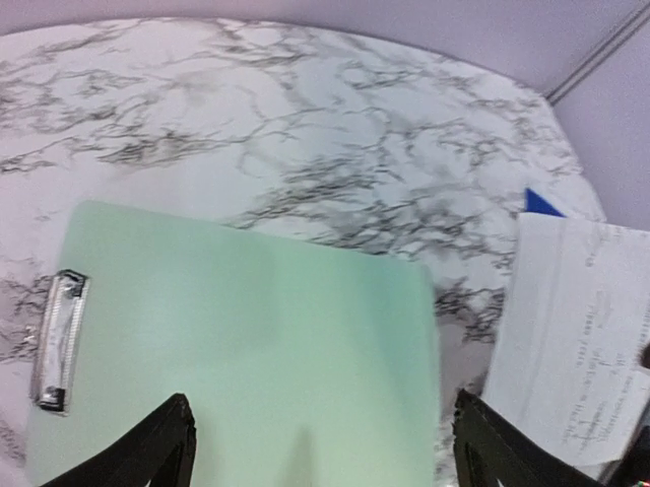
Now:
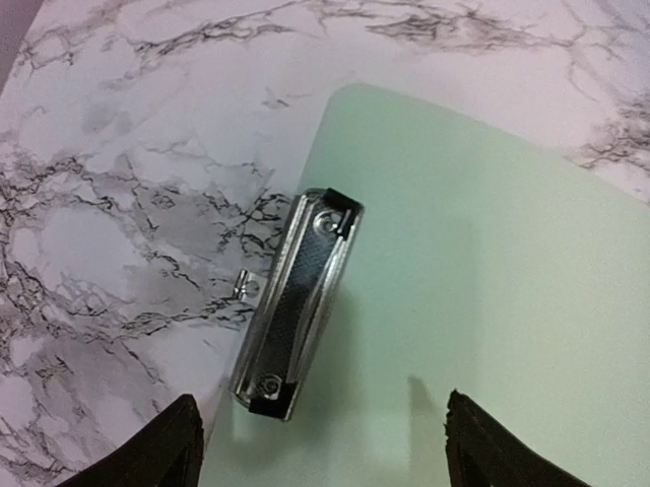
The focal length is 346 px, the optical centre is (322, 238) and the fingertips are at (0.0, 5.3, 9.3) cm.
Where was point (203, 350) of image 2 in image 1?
[13, 378]
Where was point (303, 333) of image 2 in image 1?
[63, 356]
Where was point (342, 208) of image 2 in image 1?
[77, 280]
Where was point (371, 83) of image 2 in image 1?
[96, 199]
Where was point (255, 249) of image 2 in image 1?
[35, 310]
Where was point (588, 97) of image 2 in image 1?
[253, 177]
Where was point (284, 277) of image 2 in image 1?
[50, 325]
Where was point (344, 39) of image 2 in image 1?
[84, 168]
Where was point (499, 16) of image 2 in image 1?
[190, 131]
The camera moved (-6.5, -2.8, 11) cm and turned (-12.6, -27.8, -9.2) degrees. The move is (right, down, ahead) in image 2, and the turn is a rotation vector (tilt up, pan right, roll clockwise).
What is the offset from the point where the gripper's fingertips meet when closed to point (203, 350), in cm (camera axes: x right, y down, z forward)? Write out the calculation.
Match in image 1: (13, 378)
Lens distortion: too large to triangulate
Estimated depth ≈ 14.5 cm
Right of the camera ≈ -5.4 cm
Down from the camera ≈ 5.1 cm
Offset = (right, down, depth) − fingertips = (-5.4, 5.1, 14.5) − (0.0, 5.3, 9.3) = (-5.4, -0.2, 5.2) cm
Between the fingers? no
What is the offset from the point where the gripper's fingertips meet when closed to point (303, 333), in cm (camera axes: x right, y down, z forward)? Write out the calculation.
Match in image 1: (63, 356)
Lens distortion: too large to triangulate
Estimated depth ≈ 13.7 cm
Right of the camera = (x − centre x) × depth / focal length = (303 − 322) × 13.7 / 346 = -0.8 cm
Down from the camera = (y − centre y) × depth / focal length = (333 − 238) × 13.7 / 346 = 3.8 cm
Offset = (right, down, depth) − fingertips = (-0.8, 3.8, 13.7) − (0.0, 5.3, 9.3) = (-0.8, -1.5, 4.4) cm
Between the fingers? no
